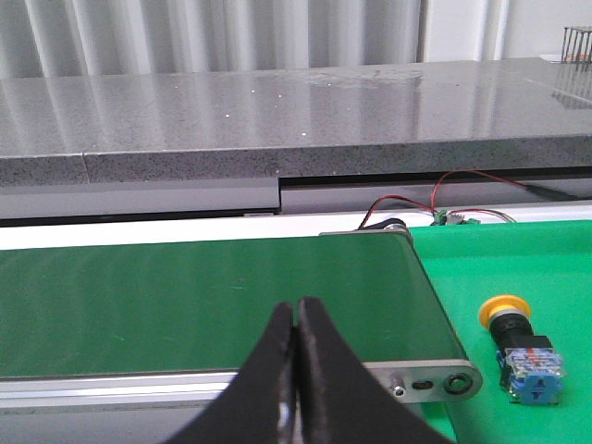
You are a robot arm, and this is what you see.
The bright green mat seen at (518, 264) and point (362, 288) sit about twenty-two centimetres from each other.
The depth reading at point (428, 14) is one hundred nine centimetres.
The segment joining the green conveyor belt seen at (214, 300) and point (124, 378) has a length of eight centimetres.
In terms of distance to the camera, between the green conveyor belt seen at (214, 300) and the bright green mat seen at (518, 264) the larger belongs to the bright green mat.
